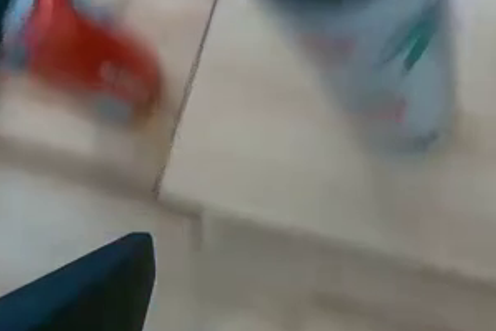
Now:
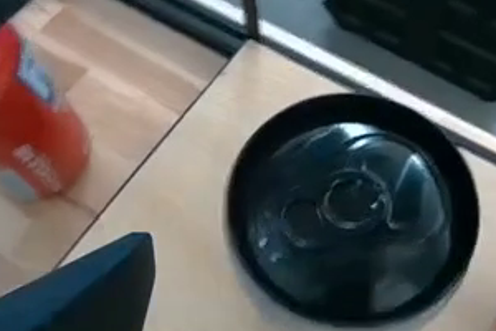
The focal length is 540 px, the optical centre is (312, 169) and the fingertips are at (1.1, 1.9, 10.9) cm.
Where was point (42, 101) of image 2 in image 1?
[104, 24]
